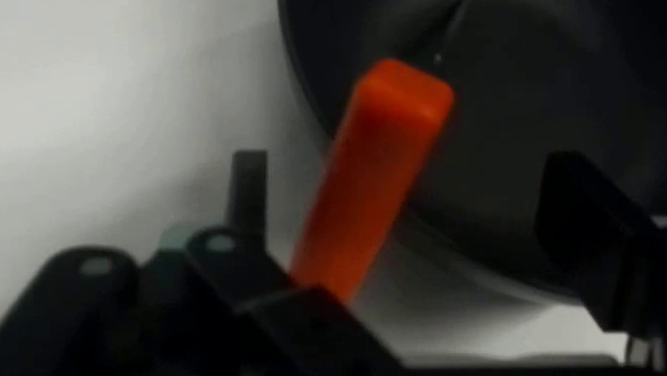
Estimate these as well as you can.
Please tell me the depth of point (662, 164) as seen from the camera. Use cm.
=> Looks like 25.9 centimeters.
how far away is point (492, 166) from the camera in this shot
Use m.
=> About 0.254 meters.
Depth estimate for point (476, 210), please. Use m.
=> 0.244 meters.
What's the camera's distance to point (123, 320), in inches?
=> Around 4.2 inches.
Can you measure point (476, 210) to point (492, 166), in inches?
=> 0.8 inches or so.
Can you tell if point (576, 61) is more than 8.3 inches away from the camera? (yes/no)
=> Yes
